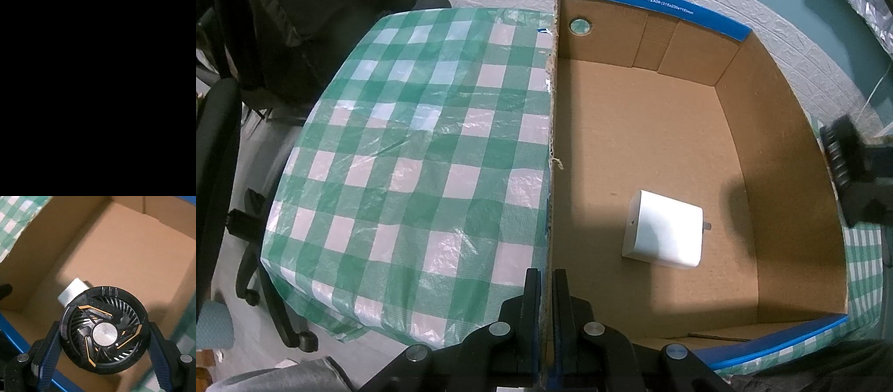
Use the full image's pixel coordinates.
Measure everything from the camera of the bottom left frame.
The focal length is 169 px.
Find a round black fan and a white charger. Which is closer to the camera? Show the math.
Round black fan: pixel (104, 330), depth ≈ 9.7 cm
White charger: pixel (73, 289), depth ≈ 26.8 cm
Compare the depths: 9.7 < 26.8
Closer: round black fan
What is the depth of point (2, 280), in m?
0.220
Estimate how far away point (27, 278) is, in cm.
27.0
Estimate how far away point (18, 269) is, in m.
0.241
